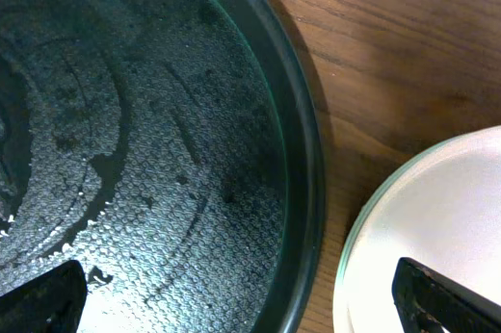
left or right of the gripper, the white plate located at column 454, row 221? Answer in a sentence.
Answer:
To center on the white plate located at column 454, row 221, the arm must translate right.
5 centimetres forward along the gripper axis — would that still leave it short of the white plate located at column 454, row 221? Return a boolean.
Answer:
true
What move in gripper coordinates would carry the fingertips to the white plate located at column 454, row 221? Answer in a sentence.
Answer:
Using the gripper's own axes, the move from the fingertips to the white plate located at column 454, row 221 is 12.5 centimetres to the right, 2.8 centimetres down and 7.8 centimetres forward.
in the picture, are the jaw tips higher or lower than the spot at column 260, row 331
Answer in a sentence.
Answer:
In the picture, the jaw tips appear higher than the spot at column 260, row 331.
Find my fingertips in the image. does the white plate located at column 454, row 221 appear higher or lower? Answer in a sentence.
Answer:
The white plate located at column 454, row 221 is higher in the image.
